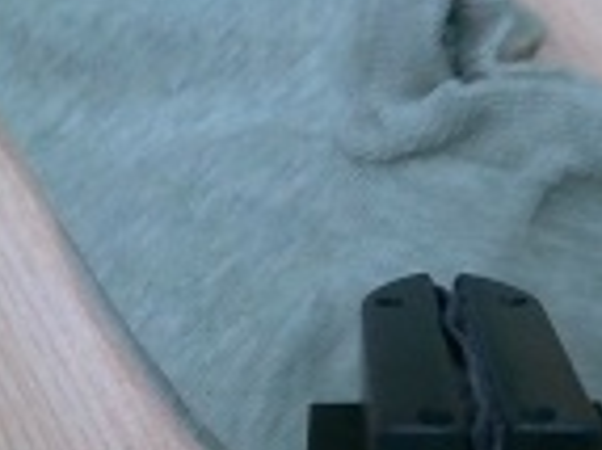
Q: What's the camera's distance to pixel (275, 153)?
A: 5.7 inches.
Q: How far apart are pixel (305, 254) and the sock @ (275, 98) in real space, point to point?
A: I'd say 1.1 inches.
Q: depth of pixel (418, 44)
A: 5.3 inches from the camera.
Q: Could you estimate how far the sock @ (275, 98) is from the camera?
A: It's 5.9 inches away.
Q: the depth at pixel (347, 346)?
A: Roughly 5.2 inches from the viewpoint.
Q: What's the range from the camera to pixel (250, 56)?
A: I'd estimate 6.0 inches.
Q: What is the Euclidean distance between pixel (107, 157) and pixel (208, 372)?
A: I'd say 1.6 inches.
